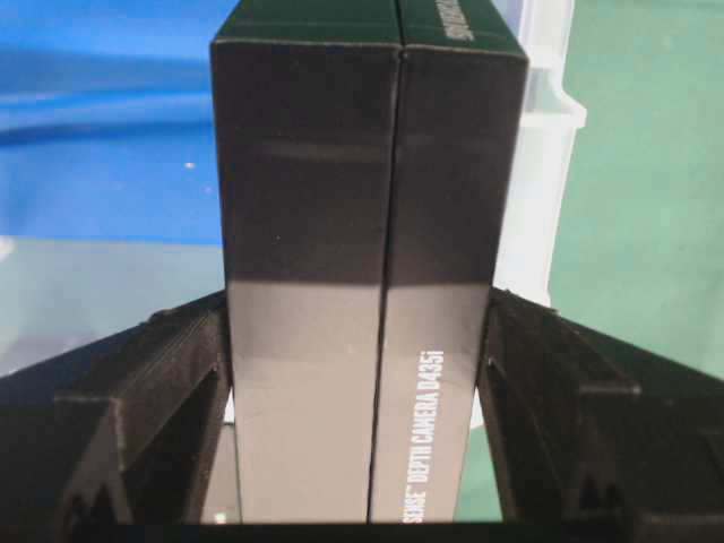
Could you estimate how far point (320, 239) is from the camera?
I'd estimate 135 millimetres.
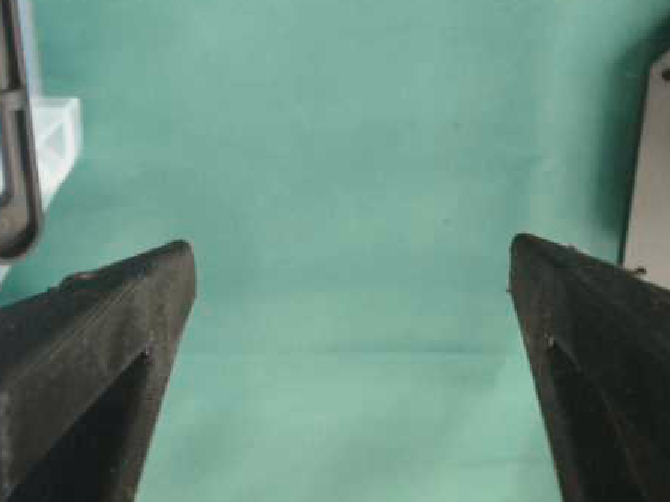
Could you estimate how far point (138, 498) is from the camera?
I'd estimate 450 millimetres.
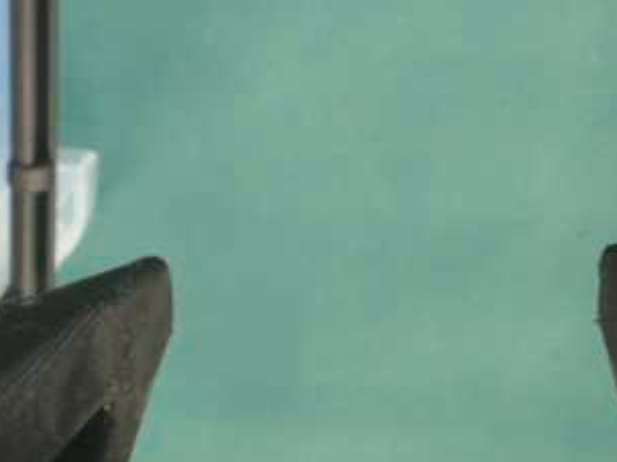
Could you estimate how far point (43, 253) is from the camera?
I'd estimate 292 millimetres.
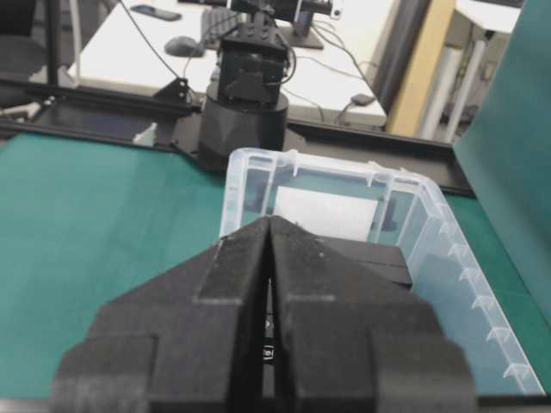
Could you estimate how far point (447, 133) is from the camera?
I'd estimate 2287 millimetres.
